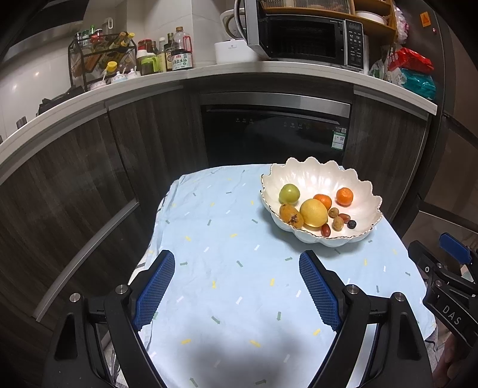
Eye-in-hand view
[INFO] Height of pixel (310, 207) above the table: 5cm
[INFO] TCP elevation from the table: 17cm
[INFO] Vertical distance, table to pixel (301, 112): 16cm
